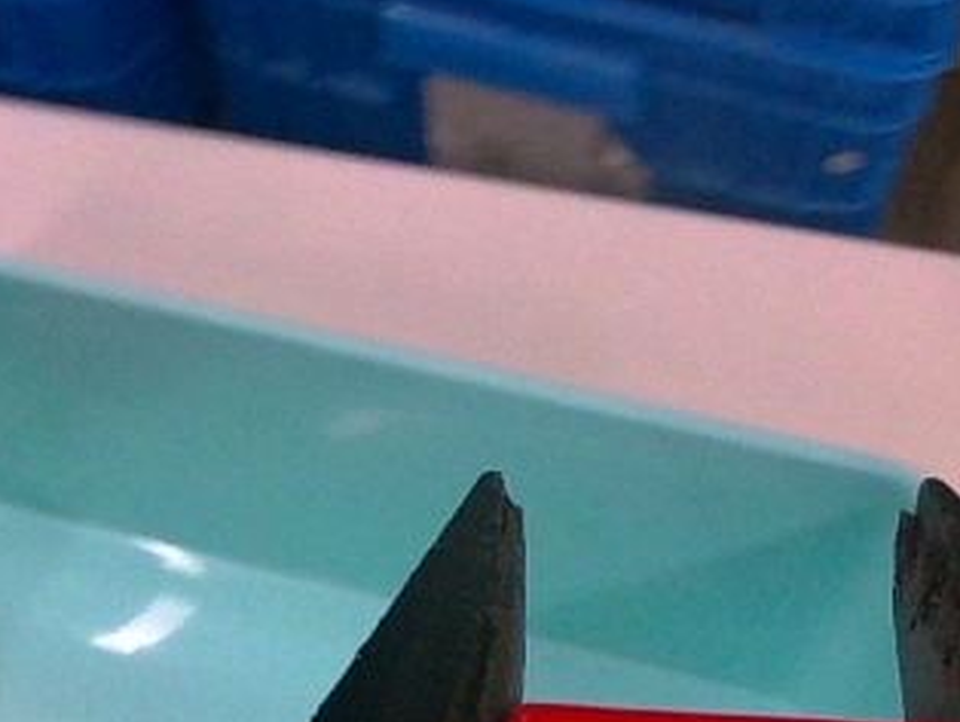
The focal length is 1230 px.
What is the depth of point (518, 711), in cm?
8.4
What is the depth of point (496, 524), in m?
0.089
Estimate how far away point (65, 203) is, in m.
0.419
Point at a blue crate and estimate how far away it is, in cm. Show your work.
Position in the image: (325, 22)
Edges: (197, 8), (899, 160)
Size in the image = √((899 - 197)² + (160 - 8)²) = 718 px
True size ≈ 29.0 cm
Depth = focal length × true size / size in the image = 1230 × 29.0 / 718 = 49.7 cm
